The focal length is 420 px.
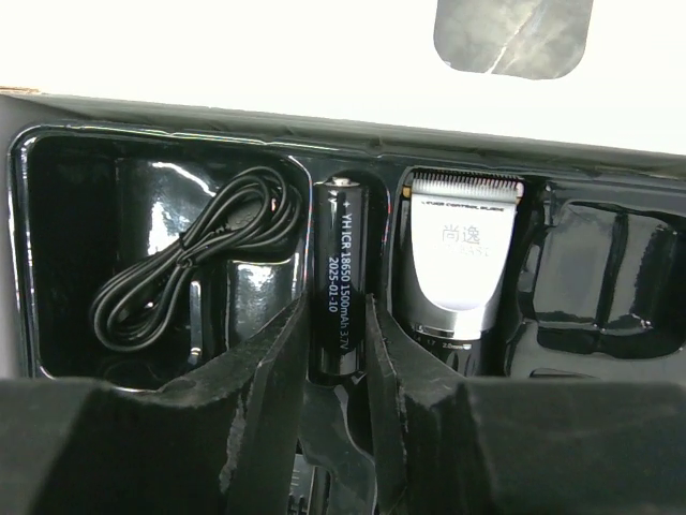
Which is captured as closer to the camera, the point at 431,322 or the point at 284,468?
the point at 284,468

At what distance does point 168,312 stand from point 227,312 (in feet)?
0.08

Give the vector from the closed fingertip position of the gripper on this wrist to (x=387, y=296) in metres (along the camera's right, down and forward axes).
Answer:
(0.019, -0.003, 0.005)

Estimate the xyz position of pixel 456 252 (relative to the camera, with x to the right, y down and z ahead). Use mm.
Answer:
(38, -1, 154)

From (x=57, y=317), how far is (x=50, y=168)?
58 mm

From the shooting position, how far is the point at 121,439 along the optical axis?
3.8 cm

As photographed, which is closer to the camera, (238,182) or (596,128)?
(596,128)

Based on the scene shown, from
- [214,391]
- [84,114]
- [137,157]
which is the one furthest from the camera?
[137,157]

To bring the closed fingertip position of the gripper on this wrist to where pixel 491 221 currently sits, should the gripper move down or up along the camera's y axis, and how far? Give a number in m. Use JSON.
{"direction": "up", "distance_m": 0.031}

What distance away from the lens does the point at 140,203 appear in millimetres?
187

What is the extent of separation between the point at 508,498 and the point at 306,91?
122mm

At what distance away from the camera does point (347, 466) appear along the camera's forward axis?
0.543 feet

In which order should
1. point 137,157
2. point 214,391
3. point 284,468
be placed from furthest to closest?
1. point 137,157
2. point 284,468
3. point 214,391

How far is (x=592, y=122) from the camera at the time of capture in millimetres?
125

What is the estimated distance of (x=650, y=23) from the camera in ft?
0.39

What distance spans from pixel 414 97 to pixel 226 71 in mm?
58

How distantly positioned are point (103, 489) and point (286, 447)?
7.3 cm

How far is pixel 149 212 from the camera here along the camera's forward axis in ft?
0.62

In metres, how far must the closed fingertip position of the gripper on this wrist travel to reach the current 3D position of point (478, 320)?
0.05

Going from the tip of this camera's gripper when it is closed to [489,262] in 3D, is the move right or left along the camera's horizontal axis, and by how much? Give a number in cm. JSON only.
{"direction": "right", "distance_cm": 5.6}

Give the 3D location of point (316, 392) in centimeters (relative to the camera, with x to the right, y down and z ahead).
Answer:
(-1.3, 5.3, 16.3)

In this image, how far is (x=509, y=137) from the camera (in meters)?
0.13

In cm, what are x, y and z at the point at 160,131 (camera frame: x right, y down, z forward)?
(-6.3, -4.1, 13.9)

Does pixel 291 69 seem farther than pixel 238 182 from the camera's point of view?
No

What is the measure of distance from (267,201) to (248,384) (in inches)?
4.06

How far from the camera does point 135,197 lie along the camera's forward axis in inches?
7.34

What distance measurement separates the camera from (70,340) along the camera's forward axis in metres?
0.17
